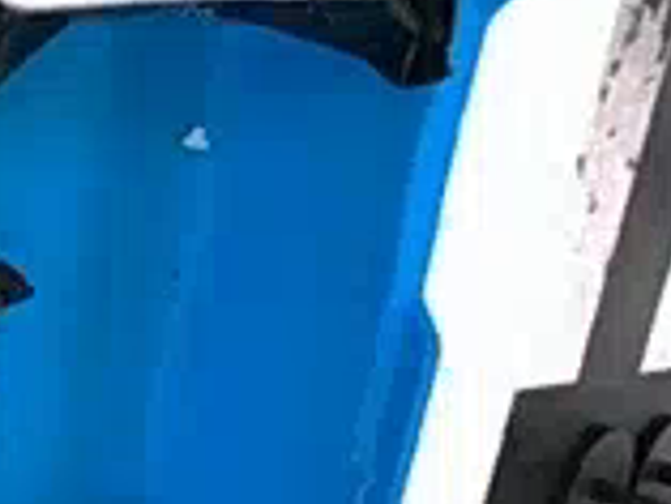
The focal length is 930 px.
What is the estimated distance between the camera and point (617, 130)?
1998mm

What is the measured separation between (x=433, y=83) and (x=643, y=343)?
2.31 metres

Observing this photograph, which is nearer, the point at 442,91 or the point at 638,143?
the point at 442,91

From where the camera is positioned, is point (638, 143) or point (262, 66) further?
point (638, 143)

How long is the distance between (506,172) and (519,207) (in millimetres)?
20

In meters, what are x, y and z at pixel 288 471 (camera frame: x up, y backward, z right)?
(-0.060, -0.247, -0.013)

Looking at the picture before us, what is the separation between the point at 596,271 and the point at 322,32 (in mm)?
1982

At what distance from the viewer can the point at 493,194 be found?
1.211ft

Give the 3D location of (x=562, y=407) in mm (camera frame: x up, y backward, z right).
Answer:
(-366, -2177, 522)

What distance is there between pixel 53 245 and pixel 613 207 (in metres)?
1.97

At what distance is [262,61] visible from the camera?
0.25 metres

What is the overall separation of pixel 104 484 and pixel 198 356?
0.05 metres

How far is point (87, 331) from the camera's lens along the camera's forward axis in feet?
0.82

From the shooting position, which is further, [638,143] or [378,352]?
[638,143]

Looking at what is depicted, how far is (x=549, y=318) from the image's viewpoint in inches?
79.27

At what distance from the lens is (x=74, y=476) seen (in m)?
0.26

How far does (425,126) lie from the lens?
22.6cm

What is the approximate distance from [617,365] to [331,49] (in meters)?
2.22

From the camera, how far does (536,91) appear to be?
0.37 metres

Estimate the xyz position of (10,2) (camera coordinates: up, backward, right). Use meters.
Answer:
(0.041, -0.153, -0.054)

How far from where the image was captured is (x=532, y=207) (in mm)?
393
